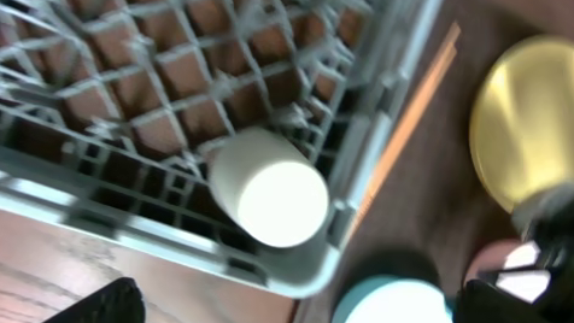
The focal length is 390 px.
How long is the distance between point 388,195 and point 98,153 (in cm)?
25.5

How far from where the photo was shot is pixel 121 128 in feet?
0.985

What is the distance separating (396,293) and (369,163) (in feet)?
0.573

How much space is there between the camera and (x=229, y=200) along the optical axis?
0.253m

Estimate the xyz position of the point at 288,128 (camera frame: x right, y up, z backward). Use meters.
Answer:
(0.002, 0.028, -0.335)

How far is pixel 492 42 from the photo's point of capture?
39.1cm

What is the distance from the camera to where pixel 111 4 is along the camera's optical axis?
293 millimetres

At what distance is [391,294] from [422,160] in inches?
5.23

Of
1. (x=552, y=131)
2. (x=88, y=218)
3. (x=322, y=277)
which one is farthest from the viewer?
(x=552, y=131)

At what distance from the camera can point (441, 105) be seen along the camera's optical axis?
38.3 cm

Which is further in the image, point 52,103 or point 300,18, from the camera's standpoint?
point 300,18

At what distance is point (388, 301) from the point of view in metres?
0.376

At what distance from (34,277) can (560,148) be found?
0.520 meters

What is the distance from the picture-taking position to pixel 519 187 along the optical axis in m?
0.413

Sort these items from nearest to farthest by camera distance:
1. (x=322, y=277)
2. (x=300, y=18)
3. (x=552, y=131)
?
1. (x=322, y=277)
2. (x=300, y=18)
3. (x=552, y=131)

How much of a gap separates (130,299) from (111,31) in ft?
0.844

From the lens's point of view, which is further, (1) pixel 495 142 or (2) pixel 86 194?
(1) pixel 495 142

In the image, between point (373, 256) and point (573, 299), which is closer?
point (573, 299)

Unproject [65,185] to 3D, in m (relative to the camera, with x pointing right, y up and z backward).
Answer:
(-0.145, -0.015, -0.258)

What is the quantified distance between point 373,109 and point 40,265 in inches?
11.07

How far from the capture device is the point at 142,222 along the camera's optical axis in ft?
0.839

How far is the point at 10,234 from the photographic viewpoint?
29.8 centimetres

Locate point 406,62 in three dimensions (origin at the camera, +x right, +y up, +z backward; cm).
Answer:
(8.2, 6.8, -26.5)
